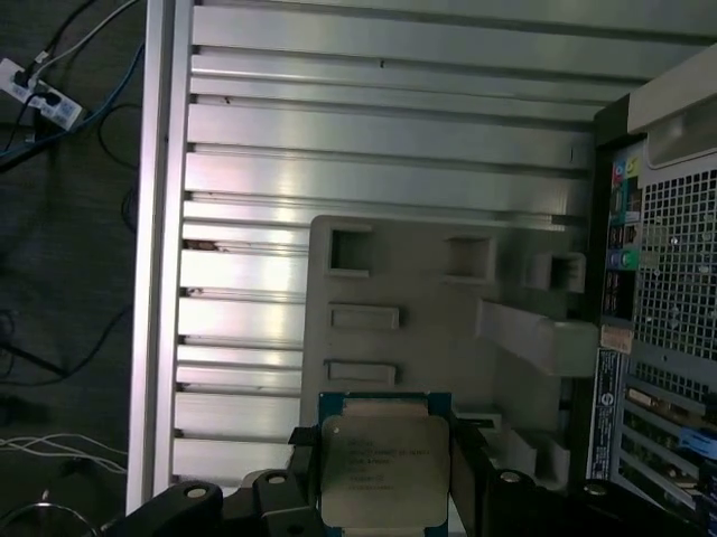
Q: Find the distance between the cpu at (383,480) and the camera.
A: Approximately 14.2 cm.
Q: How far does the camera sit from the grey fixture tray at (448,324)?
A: Approximately 36.6 cm.
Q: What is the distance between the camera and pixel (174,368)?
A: Approximately 36.8 cm.
